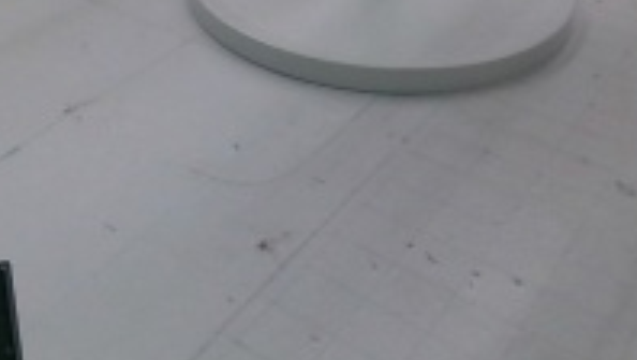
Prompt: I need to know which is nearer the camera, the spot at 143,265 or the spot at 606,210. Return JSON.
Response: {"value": "spot at 143,265"}

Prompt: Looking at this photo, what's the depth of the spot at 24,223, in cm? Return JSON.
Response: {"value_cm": 25.0}

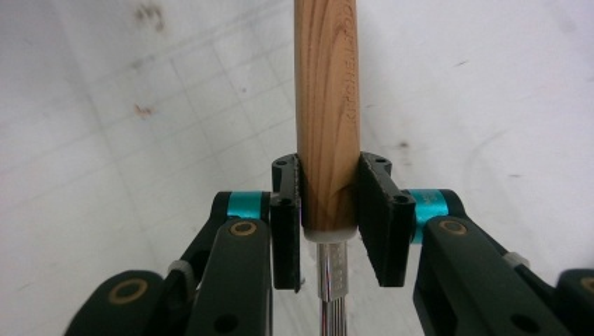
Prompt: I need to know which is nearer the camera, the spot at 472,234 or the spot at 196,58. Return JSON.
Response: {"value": "spot at 472,234"}

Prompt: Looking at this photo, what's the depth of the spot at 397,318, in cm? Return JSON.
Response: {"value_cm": 14.2}

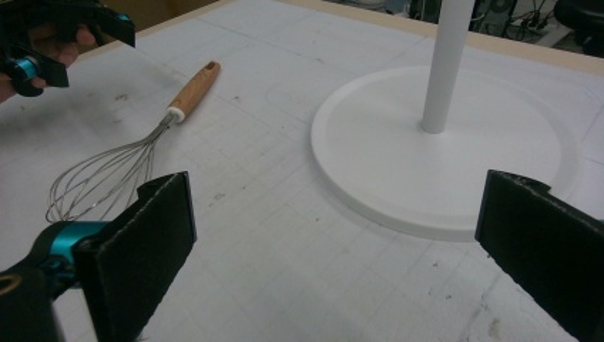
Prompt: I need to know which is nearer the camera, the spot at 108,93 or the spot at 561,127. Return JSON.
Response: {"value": "spot at 561,127"}

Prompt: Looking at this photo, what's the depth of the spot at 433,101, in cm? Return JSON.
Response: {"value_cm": 23.6}

